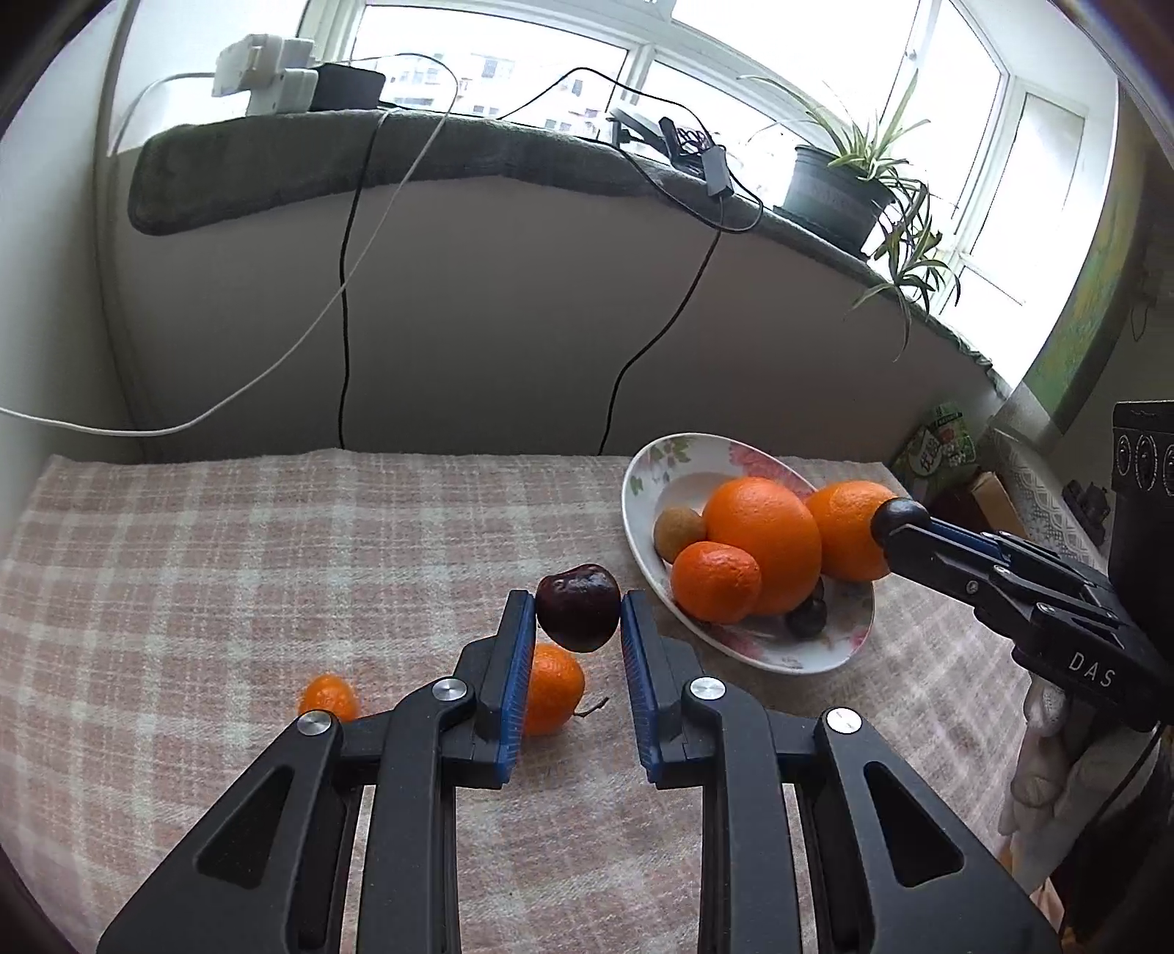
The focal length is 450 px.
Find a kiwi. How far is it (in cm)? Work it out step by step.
Position in the image: (678, 529)
Edges: (654, 546), (698, 514)
Size in pixels = sqrt((698 - 654)^2 + (546 - 514)^2) = 54 px
Physical size ≈ 2.8 cm
Depth = focal length * physical size / size in pixels = 450 * 2.8 / 54 = 23.3 cm
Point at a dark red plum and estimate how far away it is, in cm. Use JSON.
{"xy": [579, 607], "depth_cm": 11.5}
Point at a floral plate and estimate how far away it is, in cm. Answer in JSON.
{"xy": [650, 470], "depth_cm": 26.8}
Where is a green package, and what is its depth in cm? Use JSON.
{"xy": [942, 444], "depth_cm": 65.1}
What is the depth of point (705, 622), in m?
0.197
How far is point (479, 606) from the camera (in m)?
0.204
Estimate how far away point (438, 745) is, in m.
0.065
